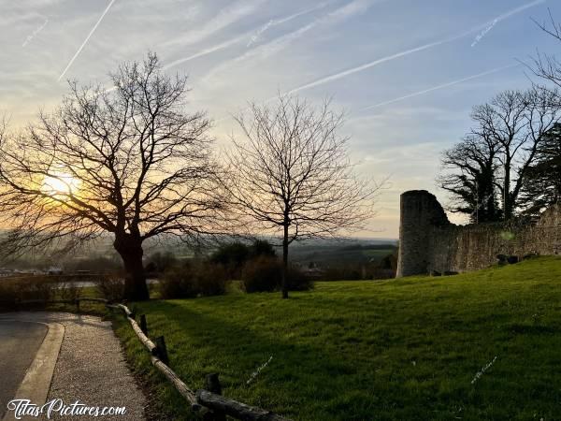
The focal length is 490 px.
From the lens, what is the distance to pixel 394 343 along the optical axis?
9344 millimetres

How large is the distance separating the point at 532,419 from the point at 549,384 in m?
1.18

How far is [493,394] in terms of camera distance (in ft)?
21.3

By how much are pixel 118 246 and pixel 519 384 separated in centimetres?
2085

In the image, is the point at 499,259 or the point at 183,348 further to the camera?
the point at 499,259

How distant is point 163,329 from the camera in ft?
44.9

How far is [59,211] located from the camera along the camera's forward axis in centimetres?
2272

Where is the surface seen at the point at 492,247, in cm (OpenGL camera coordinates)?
(1207, -211, -2775)

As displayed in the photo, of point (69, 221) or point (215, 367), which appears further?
point (69, 221)

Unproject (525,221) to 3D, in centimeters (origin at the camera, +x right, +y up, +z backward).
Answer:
(1281, -56, -2552)

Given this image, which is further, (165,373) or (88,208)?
(88,208)

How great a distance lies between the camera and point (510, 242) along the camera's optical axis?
26.1 meters

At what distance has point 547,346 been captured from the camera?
8438 mm

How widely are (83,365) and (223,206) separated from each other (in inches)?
555

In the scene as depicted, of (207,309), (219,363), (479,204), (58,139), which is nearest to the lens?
(219,363)

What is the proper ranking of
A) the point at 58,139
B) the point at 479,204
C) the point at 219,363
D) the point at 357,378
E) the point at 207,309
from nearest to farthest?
1. the point at 357,378
2. the point at 219,363
3. the point at 207,309
4. the point at 58,139
5. the point at 479,204

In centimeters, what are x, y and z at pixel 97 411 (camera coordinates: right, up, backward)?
(-277, -304, -739)

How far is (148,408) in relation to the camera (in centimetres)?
744

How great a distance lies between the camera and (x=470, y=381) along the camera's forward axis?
705 centimetres

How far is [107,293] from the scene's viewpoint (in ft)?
86.0

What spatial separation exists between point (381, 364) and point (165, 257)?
133ft

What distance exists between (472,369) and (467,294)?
683 cm

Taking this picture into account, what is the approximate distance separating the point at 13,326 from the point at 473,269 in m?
24.3
